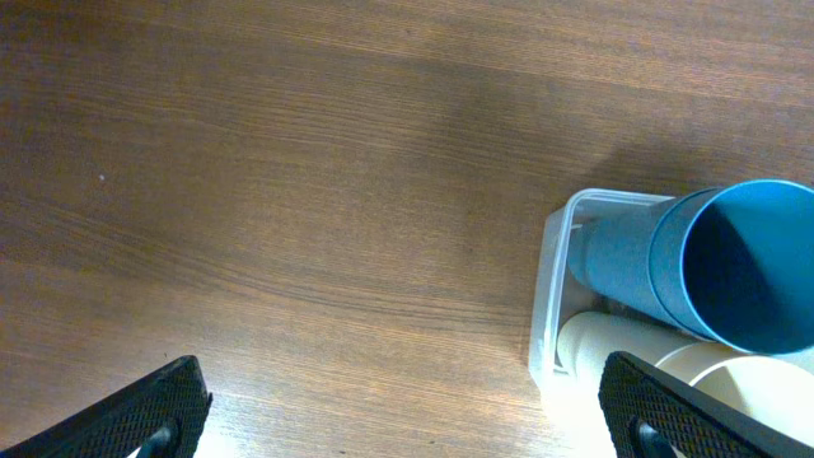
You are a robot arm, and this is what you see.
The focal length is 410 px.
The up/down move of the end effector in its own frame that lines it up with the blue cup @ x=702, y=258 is 7.5 centimetres down.
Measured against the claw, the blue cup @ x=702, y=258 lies right.
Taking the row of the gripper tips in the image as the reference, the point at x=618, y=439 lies below it.
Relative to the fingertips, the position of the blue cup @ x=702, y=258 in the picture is higher.
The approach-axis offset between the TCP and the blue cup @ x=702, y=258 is 18.4 centimetres.
